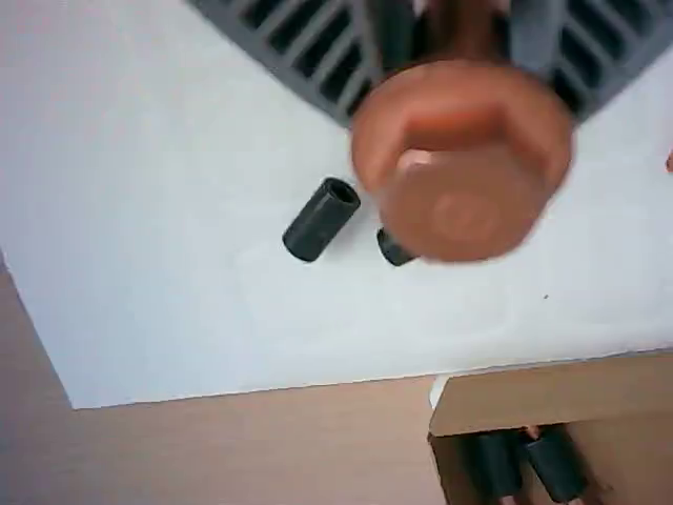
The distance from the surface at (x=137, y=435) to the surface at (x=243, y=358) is 85 millimetres.
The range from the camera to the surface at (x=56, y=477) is 303 millimetres.
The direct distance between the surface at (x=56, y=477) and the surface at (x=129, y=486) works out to 46 millimetres.
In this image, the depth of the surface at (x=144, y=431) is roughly 323 millimetres.
